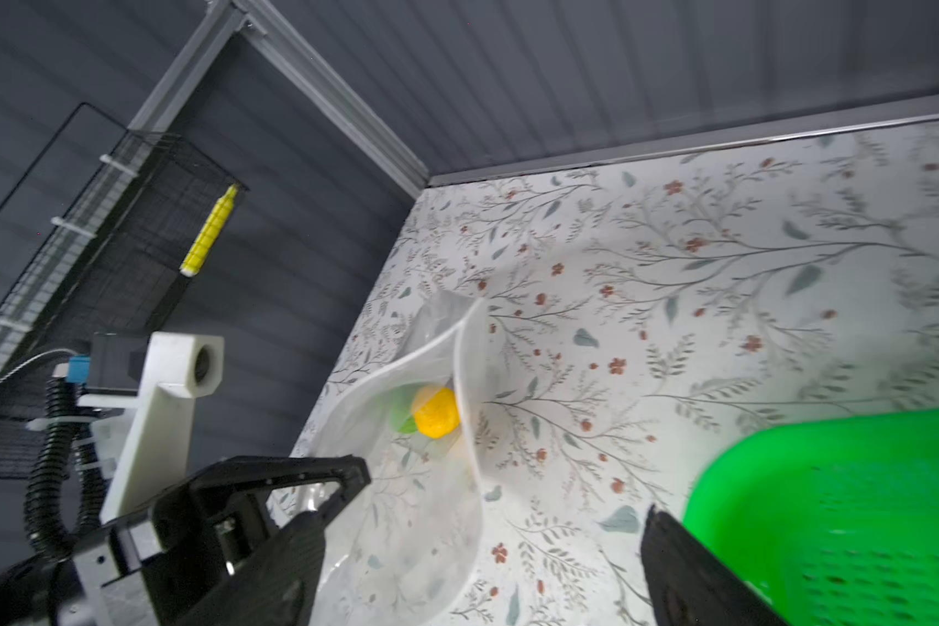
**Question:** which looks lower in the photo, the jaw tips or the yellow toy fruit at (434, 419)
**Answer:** the jaw tips

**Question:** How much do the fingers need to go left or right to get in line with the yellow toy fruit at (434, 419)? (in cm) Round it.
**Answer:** left by 5 cm

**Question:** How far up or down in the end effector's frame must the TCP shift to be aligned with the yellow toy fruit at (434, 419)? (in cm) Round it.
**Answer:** down by 19 cm

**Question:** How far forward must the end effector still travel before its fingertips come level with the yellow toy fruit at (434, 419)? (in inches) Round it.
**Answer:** 10 in

